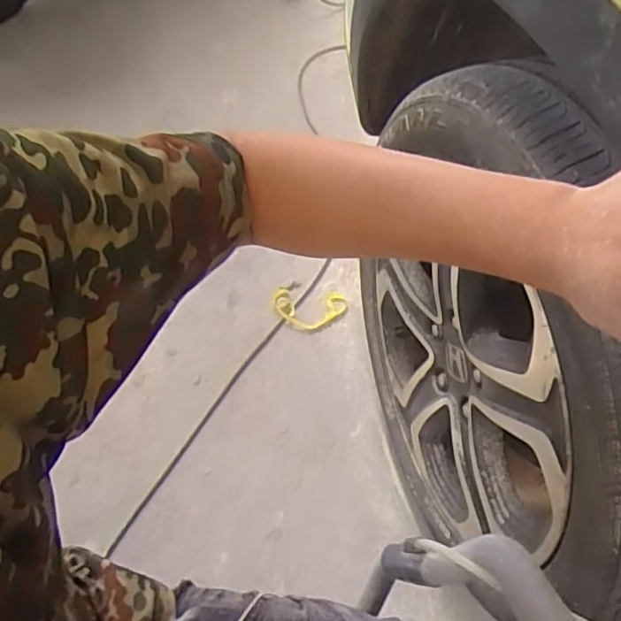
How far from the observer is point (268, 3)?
172.0 centimetres

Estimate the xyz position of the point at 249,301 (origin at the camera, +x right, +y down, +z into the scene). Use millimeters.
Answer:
(-115, -17, 1143)

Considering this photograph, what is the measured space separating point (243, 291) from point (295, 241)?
0.747m

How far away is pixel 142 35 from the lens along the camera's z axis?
1.727 metres

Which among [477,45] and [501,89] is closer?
[501,89]

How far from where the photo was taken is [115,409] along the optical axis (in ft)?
3.371

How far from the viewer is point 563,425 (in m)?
0.507

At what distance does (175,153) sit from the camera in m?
0.374

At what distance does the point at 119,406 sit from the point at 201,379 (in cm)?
14.3

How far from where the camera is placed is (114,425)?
1016mm

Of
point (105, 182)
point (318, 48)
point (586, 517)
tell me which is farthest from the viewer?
point (318, 48)

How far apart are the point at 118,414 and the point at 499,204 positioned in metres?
0.845

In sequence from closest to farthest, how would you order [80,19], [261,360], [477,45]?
[477,45] → [261,360] → [80,19]

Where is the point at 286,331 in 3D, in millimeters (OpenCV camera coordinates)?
(-44, 38, 1107)

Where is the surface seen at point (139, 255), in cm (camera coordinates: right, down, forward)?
(-9.7, -3.1, 34.6)

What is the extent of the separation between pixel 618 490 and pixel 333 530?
55.1 cm

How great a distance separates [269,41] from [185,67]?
0.256 meters

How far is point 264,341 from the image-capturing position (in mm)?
1098

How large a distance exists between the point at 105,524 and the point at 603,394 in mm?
759

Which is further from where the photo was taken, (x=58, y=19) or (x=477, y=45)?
(x=58, y=19)

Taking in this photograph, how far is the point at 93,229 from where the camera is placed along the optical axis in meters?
0.320

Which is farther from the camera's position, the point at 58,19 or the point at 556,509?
the point at 58,19

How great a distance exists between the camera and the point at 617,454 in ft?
1.436
